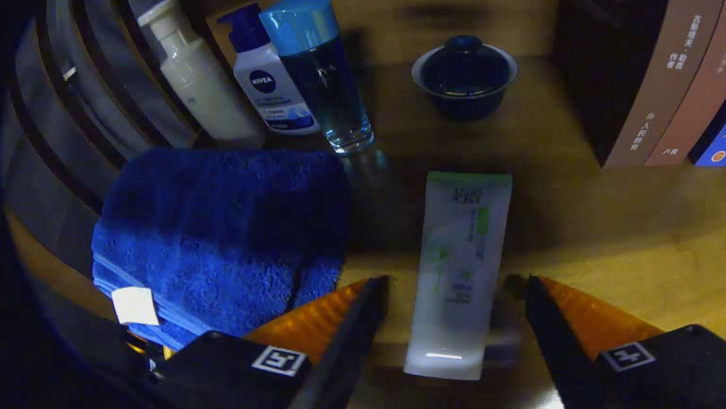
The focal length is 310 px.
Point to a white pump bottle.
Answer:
(195,69)

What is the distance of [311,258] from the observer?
17.5 cm

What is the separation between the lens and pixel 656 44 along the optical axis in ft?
0.245

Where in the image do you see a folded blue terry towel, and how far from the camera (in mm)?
[219, 235], 156 mm

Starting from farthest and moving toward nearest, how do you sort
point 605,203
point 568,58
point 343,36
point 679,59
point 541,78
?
point 343,36 → point 541,78 → point 568,58 → point 605,203 → point 679,59

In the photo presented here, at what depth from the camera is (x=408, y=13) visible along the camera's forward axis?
0.236 m

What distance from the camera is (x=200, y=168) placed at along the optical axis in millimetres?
184

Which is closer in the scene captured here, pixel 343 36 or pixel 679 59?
pixel 679 59

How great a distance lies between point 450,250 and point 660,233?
0.139m

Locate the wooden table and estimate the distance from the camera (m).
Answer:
[656,235], 0.129 m

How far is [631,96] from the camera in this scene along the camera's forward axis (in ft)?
0.367

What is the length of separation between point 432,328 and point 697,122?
0.218 meters

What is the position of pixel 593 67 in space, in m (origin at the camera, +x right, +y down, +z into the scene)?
(0.158, -0.110, 0.154)

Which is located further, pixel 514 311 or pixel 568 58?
pixel 568 58

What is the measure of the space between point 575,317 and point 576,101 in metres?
0.210

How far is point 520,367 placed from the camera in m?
0.129

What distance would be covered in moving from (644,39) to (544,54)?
0.606ft

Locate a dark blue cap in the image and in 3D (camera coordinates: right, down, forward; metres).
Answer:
(248, 32), at (-0.093, -0.131, 0.180)

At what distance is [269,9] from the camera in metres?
0.132

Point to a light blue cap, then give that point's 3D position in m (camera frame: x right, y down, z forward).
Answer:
[303, 24], at (-0.040, -0.106, 0.139)

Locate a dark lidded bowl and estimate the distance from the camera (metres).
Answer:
[464,77], 0.180 metres

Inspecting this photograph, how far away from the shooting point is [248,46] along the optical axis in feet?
0.620

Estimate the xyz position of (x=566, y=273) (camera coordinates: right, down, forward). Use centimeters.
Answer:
(11.0, 5.0, 14.5)
